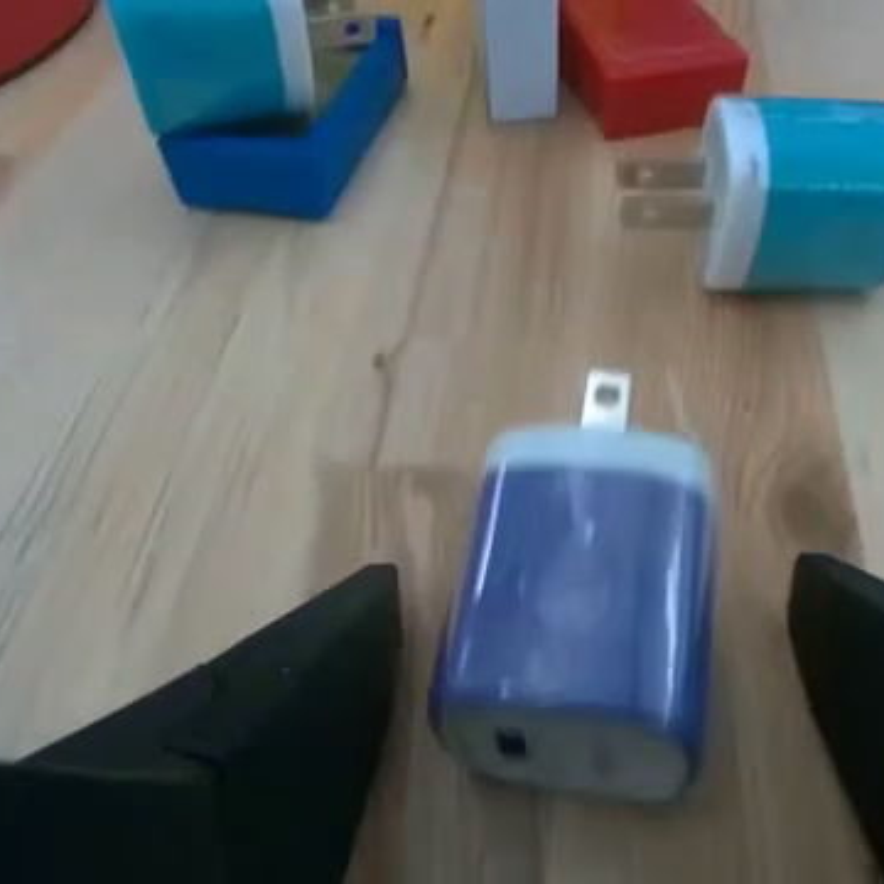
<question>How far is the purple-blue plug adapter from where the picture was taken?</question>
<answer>8.2 centimeters</answer>
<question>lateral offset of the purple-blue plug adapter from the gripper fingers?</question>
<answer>0.5 centimeters to the left</answer>
